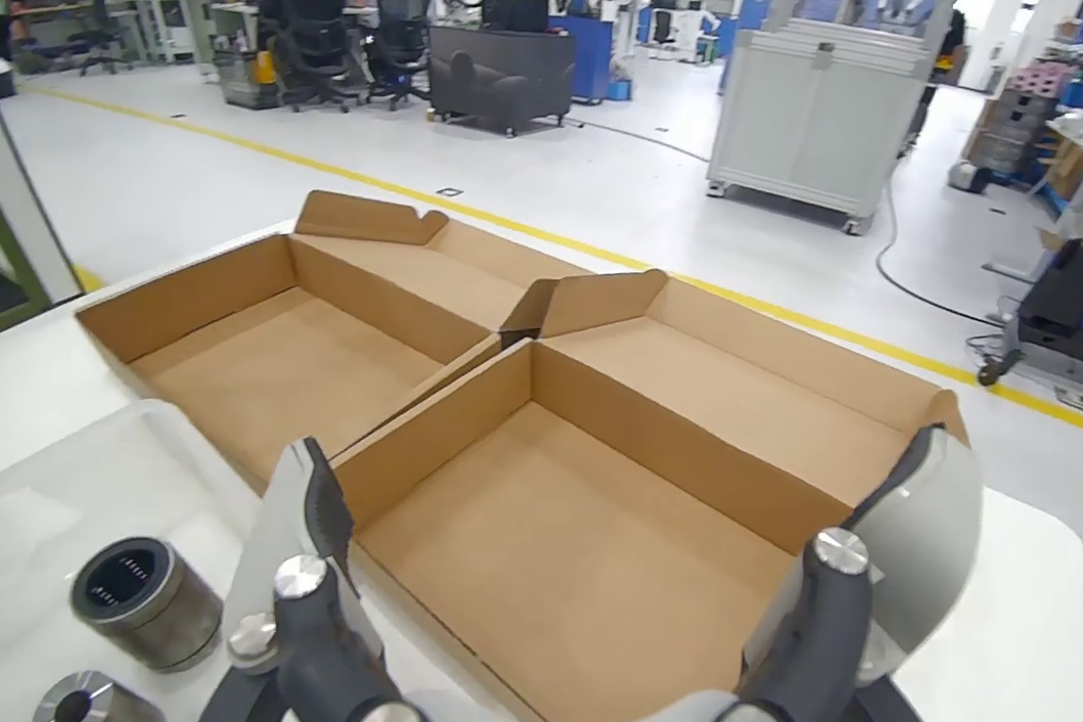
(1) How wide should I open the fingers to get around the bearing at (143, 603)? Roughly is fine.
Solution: Maybe 2in.
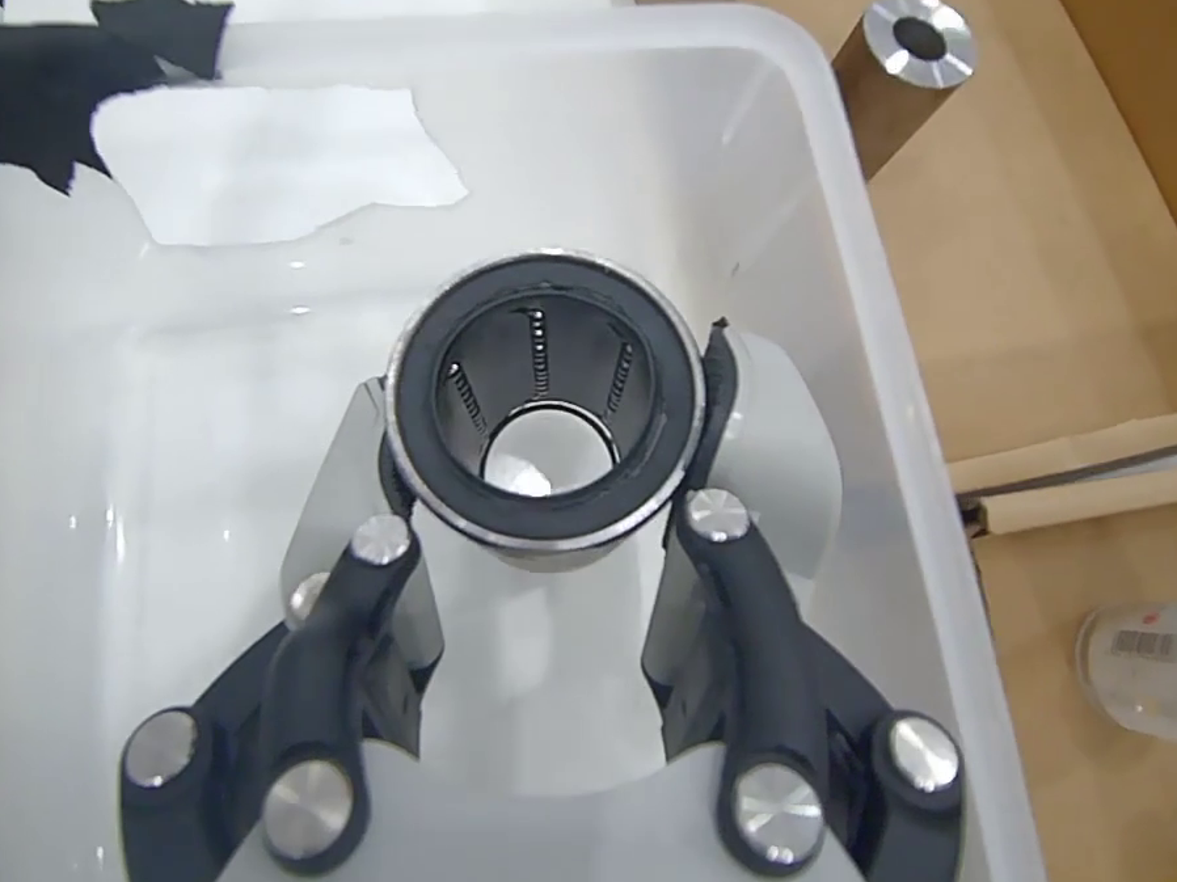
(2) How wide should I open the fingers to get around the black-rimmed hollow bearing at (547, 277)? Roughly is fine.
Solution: Maybe 2in.
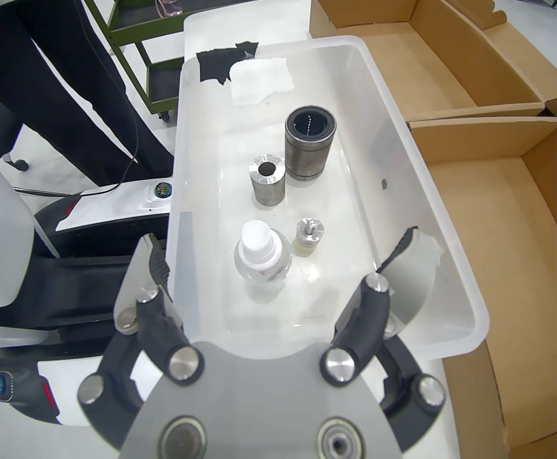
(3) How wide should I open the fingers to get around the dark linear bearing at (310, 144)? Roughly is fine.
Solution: Maybe 2in.
